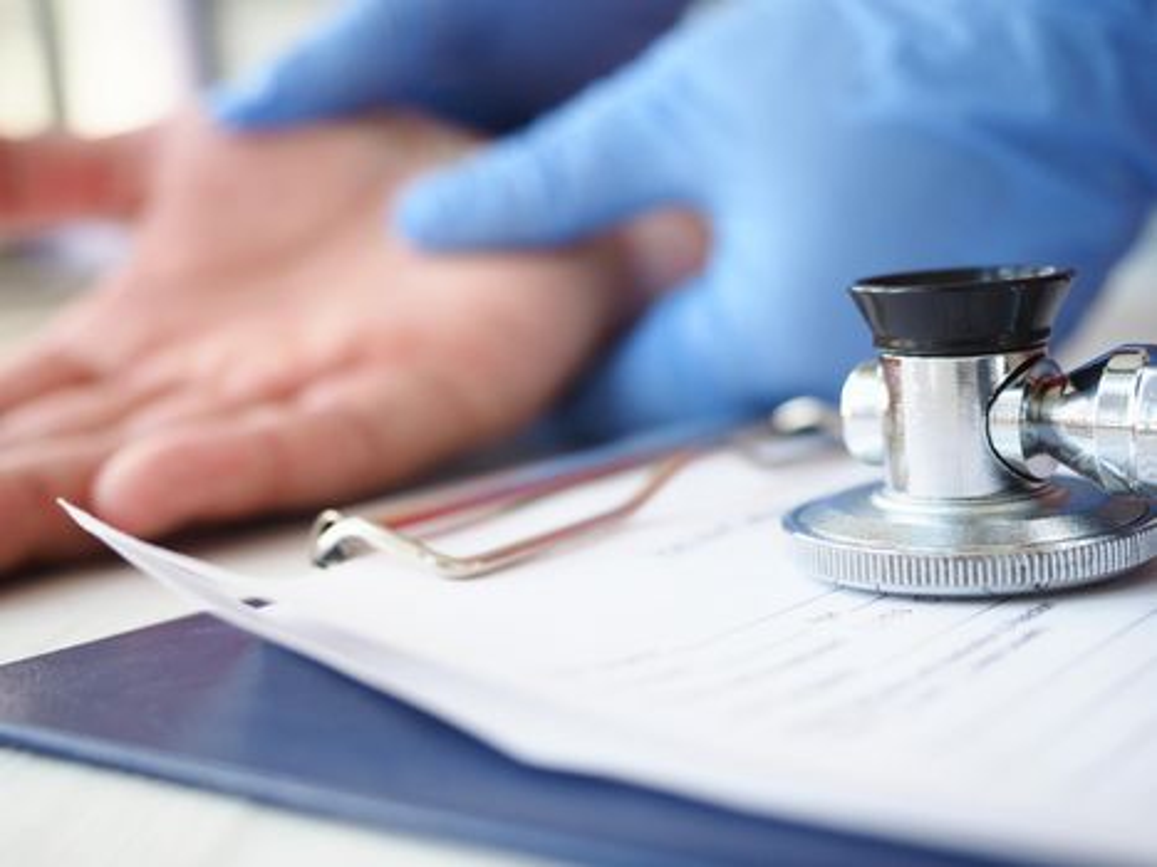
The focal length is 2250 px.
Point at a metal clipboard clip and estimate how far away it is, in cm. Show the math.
Pixel: (546, 486)
Edge pixels: (313, 561), (838, 417)
Apparent size = √((838 − 313)² + (561 − 417)²) = 544 px
Actual size ≈ 10.5 cm
Distance = focal length × actual size ÷ apparent size = 2250 × 10.5 ÷ 544 = 43.4 cm
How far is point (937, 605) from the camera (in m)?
0.352
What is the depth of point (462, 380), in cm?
52.0
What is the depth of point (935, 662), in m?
0.330
